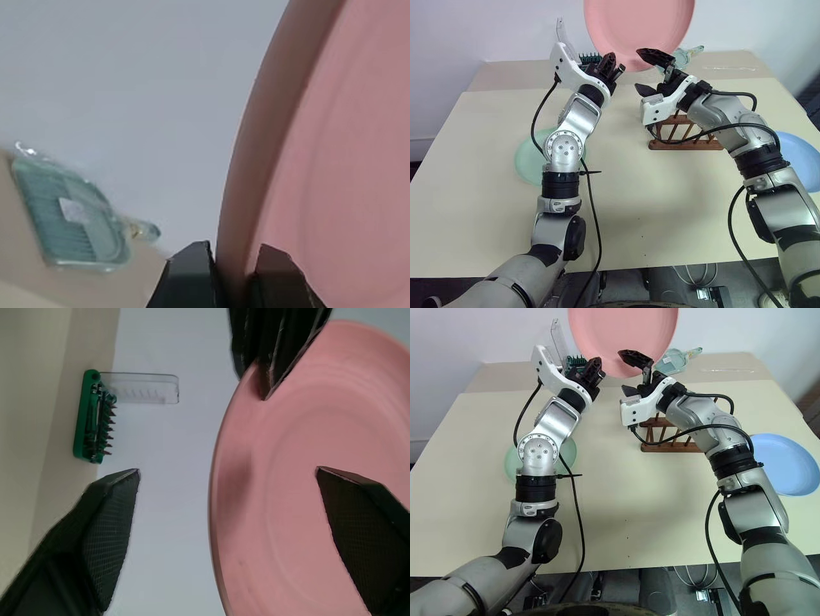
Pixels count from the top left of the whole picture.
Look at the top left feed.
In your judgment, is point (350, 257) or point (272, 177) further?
point (350, 257)

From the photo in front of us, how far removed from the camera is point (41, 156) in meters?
0.58

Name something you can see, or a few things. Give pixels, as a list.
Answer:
- clear packet [72,230]

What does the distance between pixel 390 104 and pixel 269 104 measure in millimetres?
60

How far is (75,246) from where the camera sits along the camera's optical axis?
510 mm

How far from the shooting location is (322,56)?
6.9 centimetres

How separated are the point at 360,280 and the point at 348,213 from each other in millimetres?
37

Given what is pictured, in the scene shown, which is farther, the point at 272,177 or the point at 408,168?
the point at 408,168

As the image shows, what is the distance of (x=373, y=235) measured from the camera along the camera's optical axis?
0.15 m

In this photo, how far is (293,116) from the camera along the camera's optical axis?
0.231 ft

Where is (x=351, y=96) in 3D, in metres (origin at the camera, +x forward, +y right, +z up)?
(0.114, 0.032, 0.012)

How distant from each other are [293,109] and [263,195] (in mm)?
13

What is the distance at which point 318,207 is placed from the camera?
0.12 metres

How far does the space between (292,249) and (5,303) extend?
0.33 metres

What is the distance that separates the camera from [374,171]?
0.428ft

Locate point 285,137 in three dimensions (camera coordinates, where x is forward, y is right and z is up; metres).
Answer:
(0.071, 0.011, 0.002)

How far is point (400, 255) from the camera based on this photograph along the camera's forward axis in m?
0.17
